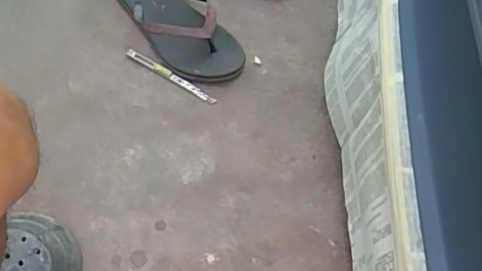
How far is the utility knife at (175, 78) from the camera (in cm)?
75.3
